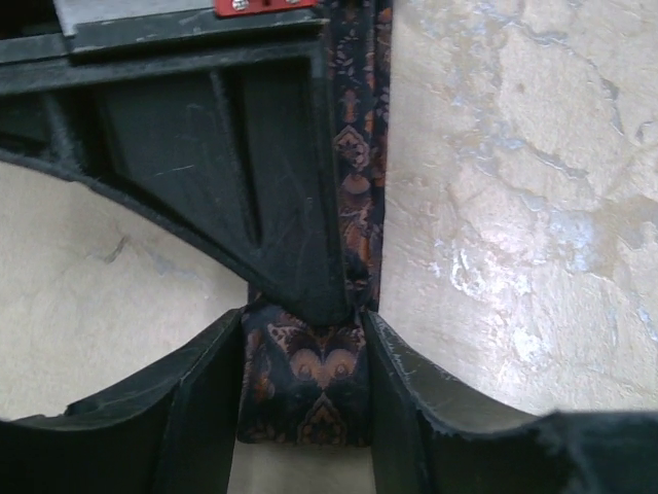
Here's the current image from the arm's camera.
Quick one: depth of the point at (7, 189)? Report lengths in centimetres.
Estimated at 17.4cm.
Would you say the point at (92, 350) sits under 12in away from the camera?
Yes.
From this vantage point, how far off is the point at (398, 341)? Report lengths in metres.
0.114m or so.
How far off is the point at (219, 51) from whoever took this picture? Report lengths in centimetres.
Approximately 8.8cm.
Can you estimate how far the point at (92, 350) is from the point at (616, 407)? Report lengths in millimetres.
~181mm
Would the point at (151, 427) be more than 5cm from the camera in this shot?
Yes.
